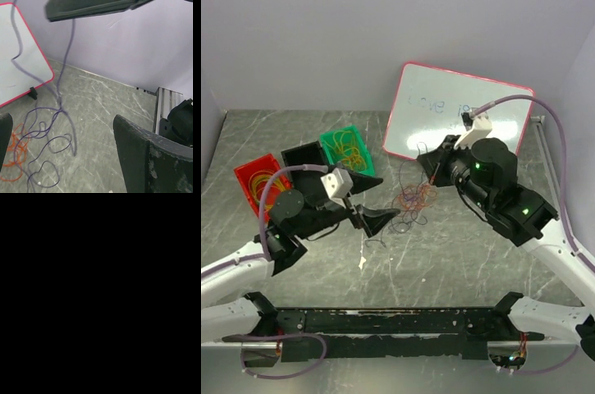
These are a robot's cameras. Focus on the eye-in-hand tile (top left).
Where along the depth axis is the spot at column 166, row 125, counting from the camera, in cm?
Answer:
57 cm.
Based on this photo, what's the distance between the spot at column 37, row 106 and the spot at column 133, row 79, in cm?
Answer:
43 cm.
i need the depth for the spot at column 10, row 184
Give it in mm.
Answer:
346 mm.
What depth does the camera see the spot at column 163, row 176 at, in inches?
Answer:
3 in.
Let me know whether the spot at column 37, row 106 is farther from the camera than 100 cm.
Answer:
No.
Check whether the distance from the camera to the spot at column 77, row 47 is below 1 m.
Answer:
Yes.
